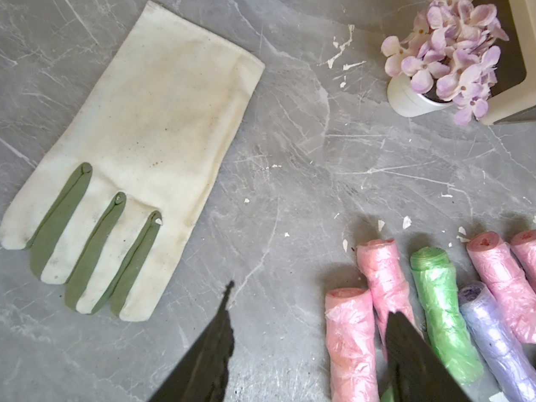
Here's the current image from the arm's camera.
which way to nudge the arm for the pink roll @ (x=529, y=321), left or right Right, no doubt.
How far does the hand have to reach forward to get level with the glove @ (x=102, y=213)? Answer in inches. About 5.4 in, forward only.
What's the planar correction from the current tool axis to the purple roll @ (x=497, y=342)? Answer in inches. Go 7.1 in right and 6.8 in down.
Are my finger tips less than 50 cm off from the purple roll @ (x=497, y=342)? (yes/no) yes
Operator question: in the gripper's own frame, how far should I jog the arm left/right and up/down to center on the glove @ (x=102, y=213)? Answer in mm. The sideways and vertical offset from the gripper's axis to the glove @ (x=102, y=213) is 173 mm left and 55 mm down.
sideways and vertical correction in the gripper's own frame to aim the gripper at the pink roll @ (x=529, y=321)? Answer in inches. The gripper should go 8.5 in right and 6.4 in down.
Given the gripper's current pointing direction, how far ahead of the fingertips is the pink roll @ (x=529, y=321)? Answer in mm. The pink roll @ (x=529, y=321) is 121 mm ahead.
